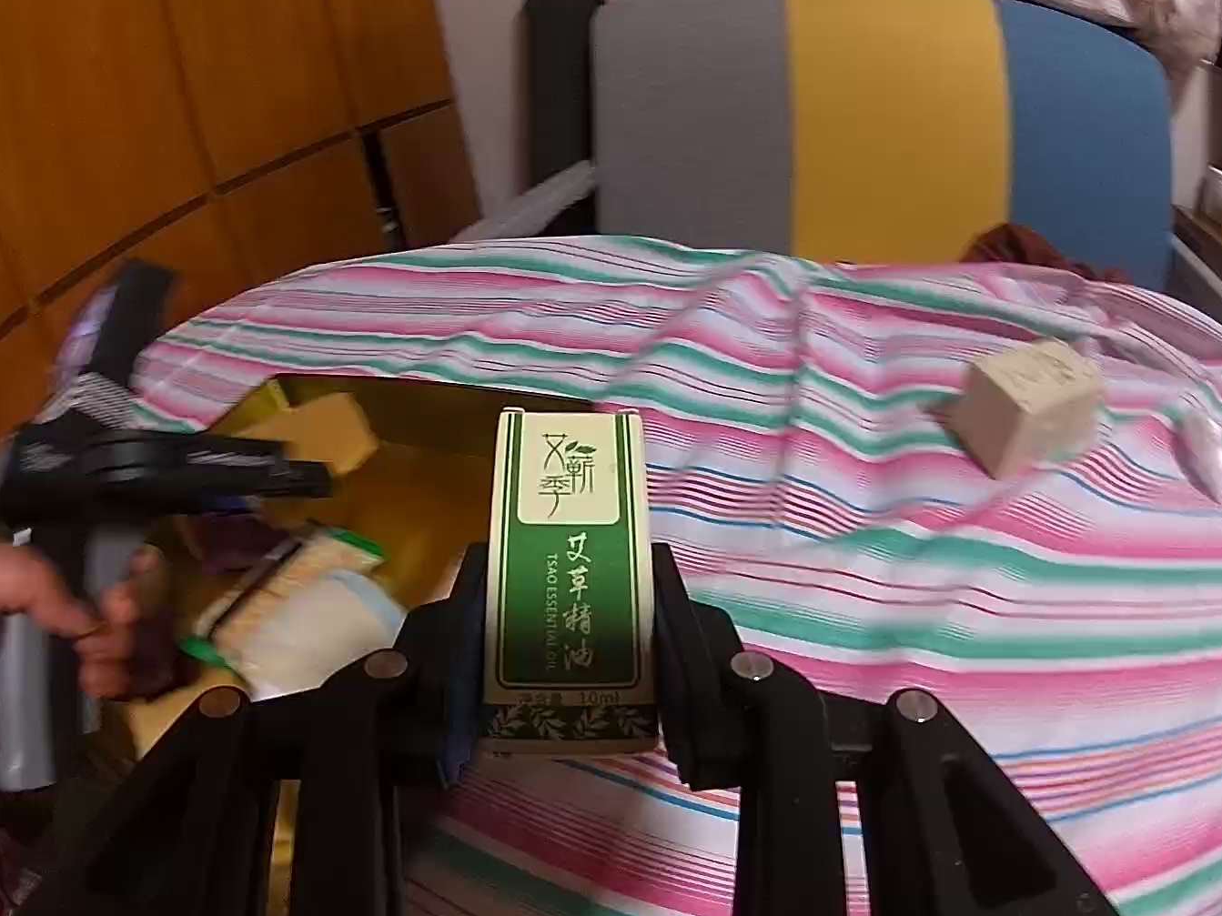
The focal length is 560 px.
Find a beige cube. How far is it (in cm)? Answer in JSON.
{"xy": [1027, 404], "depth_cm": 22.1}
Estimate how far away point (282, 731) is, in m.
0.064
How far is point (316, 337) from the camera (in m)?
0.555
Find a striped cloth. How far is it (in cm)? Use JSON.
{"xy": [896, 544], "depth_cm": 21.5}
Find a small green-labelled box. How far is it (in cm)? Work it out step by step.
Pixel: (568, 606)
Endpoints: (487, 580), (651, 584)
Span in the image = sqrt((651 - 487)^2 + (584 - 580)^2) = 164 px
True span ≈ 3.1 cm
Distance = focal length * true span / span in the image = 560 * 3.1 / 164 = 10.6 cm
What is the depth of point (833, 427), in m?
0.304
